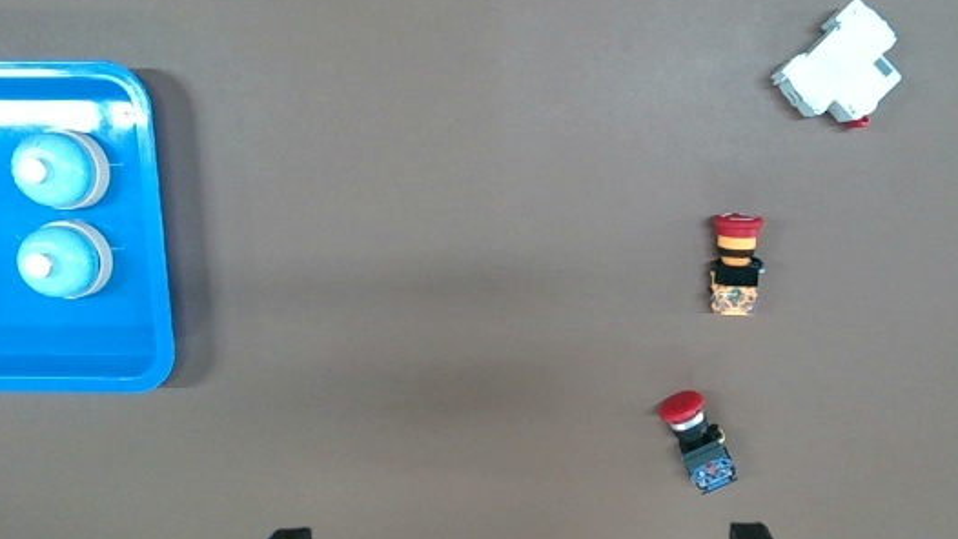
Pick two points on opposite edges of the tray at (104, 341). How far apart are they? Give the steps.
True span ≈ 25.9 cm
Edge pixels: (78, 62), (78, 390)
Apparent span = 390 - 62 = 328 px
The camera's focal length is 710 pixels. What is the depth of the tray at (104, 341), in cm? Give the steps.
Distance = focal length · true span / apparent span = 710 · 25.9 / 328 = 56.1 cm
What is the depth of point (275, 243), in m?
0.58
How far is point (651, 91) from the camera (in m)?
0.55
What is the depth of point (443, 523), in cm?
61.7
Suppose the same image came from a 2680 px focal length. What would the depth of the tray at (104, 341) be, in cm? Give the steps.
Distance = focal length · true span / apparent span = 2680 · 25.9 / 328 = 211.6 cm
